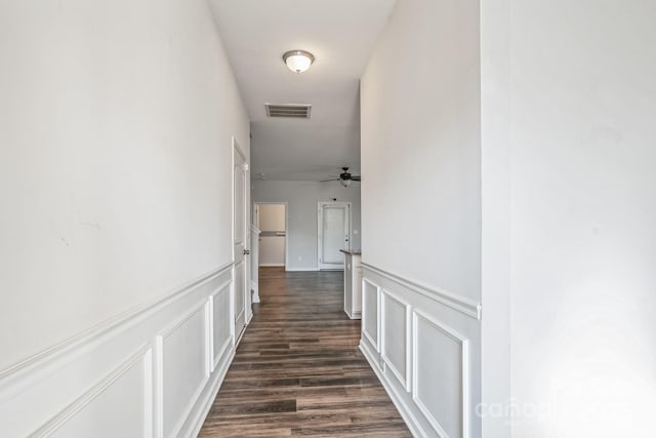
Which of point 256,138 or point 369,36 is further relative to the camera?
point 256,138

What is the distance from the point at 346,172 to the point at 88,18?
6394 millimetres

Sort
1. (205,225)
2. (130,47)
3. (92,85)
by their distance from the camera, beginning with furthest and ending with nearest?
(205,225)
(130,47)
(92,85)

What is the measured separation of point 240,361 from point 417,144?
236cm

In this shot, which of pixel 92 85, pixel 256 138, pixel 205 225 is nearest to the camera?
pixel 92 85

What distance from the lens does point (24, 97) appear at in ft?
2.22

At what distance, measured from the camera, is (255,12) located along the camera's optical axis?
86.5 inches

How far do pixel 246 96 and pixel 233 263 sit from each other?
6.16 ft

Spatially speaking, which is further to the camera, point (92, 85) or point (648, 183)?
point (648, 183)

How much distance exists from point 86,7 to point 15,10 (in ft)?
0.86

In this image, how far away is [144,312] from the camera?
3.93ft

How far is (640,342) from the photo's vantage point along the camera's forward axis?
1.14 meters

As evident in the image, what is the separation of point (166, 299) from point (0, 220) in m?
0.87

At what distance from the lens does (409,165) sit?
1.93 m

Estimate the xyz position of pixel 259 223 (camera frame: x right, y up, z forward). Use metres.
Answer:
(-2.22, -0.13, 10.38)

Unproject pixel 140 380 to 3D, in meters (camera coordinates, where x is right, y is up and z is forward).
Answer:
(-0.71, -0.61, 1.21)

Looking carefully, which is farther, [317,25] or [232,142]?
[232,142]

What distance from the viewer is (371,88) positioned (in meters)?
2.80

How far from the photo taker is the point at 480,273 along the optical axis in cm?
120

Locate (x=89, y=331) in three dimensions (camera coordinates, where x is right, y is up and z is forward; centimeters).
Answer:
(-65, -31, 87)

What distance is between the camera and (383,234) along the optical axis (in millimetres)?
2436

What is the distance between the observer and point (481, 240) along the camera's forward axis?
1.19 meters

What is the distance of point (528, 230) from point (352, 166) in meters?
6.12
